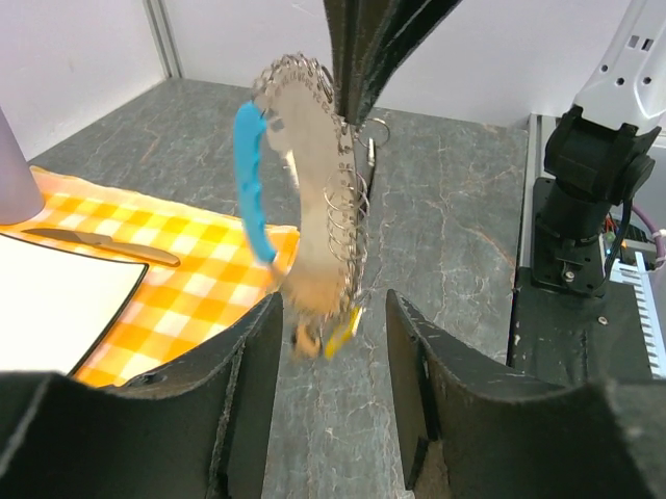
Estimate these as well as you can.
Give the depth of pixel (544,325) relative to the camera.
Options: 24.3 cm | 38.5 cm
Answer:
38.5 cm
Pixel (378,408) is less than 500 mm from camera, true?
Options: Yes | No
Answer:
Yes
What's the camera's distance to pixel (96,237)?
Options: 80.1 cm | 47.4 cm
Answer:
47.4 cm
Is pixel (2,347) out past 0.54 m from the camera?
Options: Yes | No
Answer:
No
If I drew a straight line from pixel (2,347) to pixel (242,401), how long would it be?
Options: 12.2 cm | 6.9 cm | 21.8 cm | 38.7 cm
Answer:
38.7 cm
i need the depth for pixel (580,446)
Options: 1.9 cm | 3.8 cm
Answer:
3.8 cm
